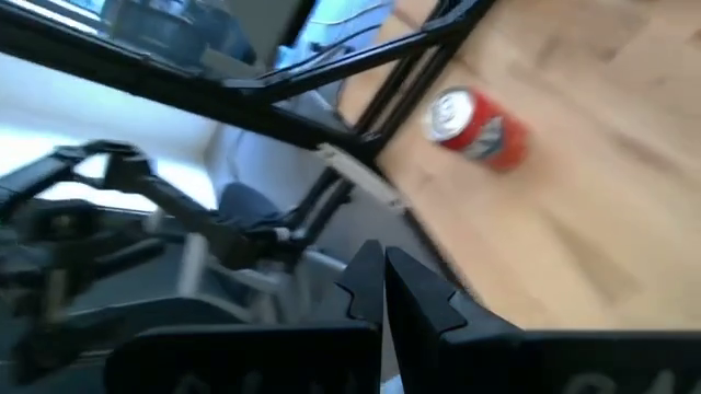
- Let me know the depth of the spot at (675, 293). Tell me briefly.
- The depth is 29.1 cm.
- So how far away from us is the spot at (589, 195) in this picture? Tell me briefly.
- The spot at (589, 195) sits about 34.9 cm away.
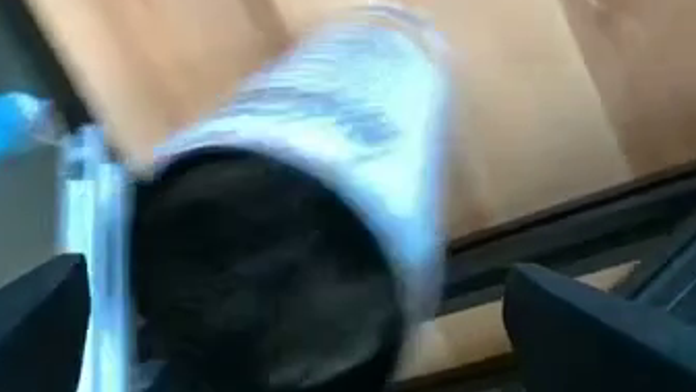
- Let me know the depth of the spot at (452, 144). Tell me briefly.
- The depth is 25.6 cm.
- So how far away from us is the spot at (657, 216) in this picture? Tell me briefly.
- The spot at (657, 216) sits about 23.2 cm away.
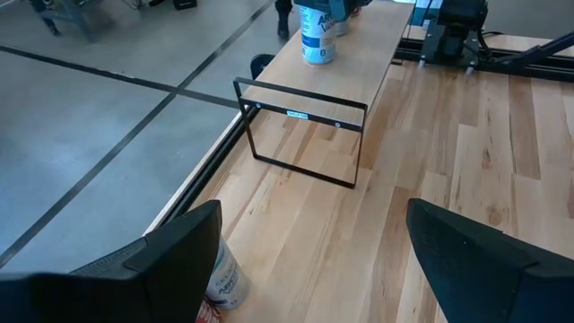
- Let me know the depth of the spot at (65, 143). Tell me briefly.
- The depth is 195.9 cm.
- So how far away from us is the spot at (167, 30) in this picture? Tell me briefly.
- The spot at (167, 30) sits about 293.5 cm away.
